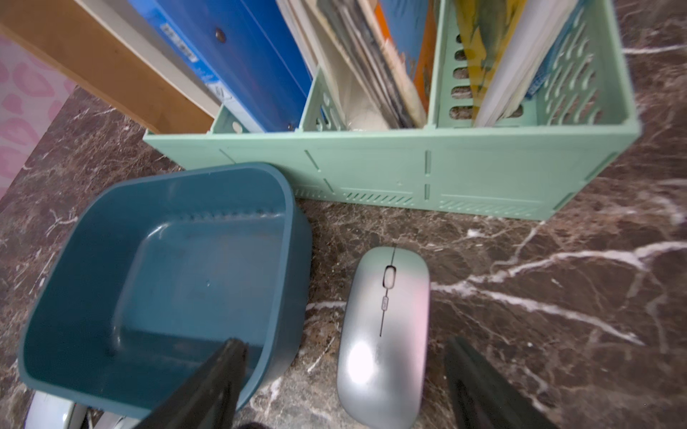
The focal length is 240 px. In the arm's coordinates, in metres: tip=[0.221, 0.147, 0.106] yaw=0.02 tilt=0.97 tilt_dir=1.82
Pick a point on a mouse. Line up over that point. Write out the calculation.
Mouse: at (383, 349)
Where the gripper would land: (377, 350)
Offset right in the picture ≈ 0.004 m
Offset up in the picture ≈ 0.001 m
Picture right, in the arm's axes = (cos(yaw), sin(yaw)) = (cos(0.02), sin(0.02)) = (1.000, 0.020)
Picture up, in the arm's axes = (-sin(yaw), cos(yaw)) = (-0.020, 1.000)
Move = offset right * picture right + offset up * picture up = 0.004 * (1.000, 0.020) + 0.001 * (-0.020, 1.000) = (0.004, 0.001) m
Goal = tip + move = (0.221, 0.147) + (0.004, 0.001) = (0.225, 0.148) m
Distance to move = sqrt(0.004^2 + 0.001^2) = 0.004 m
Lined up to begin with (within 0.02 m)? 0.004 < 0.02, so yes
